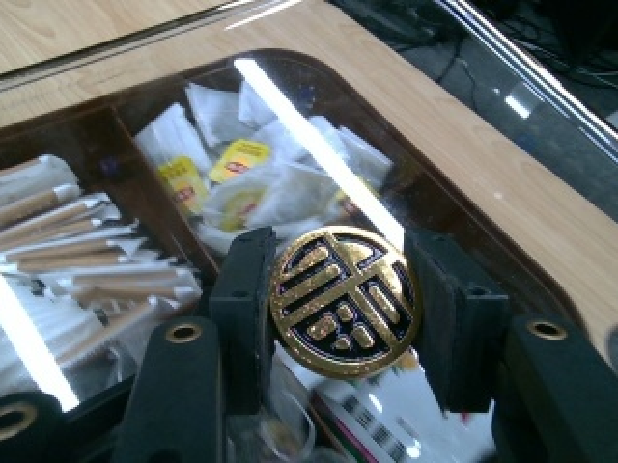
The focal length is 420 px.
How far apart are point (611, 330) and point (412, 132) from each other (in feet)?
0.625

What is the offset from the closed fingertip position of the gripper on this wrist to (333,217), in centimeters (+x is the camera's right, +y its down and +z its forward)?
(0.6, -1.4, 11.2)

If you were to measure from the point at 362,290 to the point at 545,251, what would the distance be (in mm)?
249

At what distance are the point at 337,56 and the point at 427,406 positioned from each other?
1.002 feet

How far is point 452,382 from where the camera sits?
75 millimetres

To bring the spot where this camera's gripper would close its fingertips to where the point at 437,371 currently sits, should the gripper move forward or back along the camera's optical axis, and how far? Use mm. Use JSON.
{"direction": "back", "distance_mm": 33}

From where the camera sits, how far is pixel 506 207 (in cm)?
30.5

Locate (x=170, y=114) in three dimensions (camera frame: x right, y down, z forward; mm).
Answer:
(-80, -67, 240)

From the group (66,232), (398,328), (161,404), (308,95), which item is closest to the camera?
(161,404)

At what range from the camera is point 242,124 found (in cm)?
25.3

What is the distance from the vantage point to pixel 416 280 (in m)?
0.090

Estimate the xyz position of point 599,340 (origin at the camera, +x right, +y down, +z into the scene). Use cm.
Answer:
(17.7, 6.6, 25.7)

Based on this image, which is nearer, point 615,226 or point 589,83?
point 615,226

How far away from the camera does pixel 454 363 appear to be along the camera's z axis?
0.242 feet

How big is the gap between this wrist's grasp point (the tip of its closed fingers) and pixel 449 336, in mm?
43

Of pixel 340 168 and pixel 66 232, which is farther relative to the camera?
pixel 340 168

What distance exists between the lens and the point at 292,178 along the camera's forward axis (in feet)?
0.737

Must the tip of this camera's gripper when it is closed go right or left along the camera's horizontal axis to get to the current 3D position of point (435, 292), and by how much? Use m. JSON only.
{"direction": "right", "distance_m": 0.017}

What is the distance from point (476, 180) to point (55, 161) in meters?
0.274

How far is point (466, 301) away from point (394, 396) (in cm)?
12.3

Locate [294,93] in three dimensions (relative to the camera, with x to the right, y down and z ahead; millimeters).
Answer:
(-9, -89, 271)

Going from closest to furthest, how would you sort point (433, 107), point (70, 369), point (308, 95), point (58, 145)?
point (70, 369) < point (58, 145) < point (308, 95) < point (433, 107)

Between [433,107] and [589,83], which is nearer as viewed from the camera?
[433,107]

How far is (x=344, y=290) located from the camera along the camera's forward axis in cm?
9.0

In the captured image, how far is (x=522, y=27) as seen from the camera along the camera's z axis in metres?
1.653

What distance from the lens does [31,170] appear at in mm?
206

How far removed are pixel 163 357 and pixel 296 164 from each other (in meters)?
0.172
